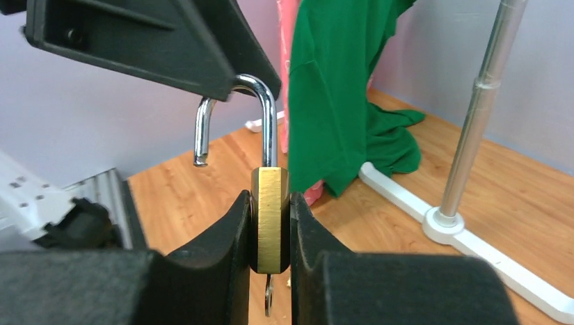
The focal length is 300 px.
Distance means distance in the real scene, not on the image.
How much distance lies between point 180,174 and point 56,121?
10.82 inches

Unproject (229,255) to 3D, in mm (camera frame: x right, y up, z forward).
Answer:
(-14, -23, 73)

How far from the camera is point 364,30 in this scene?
491mm

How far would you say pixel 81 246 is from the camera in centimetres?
40.9

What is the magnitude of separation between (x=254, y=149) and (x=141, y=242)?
0.317 metres

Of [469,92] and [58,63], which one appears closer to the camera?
[58,63]

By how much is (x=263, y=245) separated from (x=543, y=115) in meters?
0.653

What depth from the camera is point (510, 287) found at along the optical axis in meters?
0.404

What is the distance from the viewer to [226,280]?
6.2cm

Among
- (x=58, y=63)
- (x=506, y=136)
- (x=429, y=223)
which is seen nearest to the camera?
(x=429, y=223)

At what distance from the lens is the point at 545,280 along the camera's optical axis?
41.1 cm

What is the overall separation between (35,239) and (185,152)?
0.398 m

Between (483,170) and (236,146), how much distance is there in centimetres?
54.0

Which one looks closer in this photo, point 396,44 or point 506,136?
point 506,136

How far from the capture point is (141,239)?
55.6cm

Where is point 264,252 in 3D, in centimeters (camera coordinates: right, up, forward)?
(-0.8, -3.4, 11.3)

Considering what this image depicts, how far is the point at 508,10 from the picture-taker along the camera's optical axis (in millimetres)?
283

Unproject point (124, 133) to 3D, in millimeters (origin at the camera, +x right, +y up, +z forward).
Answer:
(-388, 70, 708)

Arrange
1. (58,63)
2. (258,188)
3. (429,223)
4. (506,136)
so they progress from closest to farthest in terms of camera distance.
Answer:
1. (258,188)
2. (429,223)
3. (58,63)
4. (506,136)

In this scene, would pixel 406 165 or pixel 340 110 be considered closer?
pixel 340 110

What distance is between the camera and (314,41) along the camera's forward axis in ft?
1.293

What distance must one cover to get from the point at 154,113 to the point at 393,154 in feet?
1.840

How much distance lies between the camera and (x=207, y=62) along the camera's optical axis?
0.407 feet
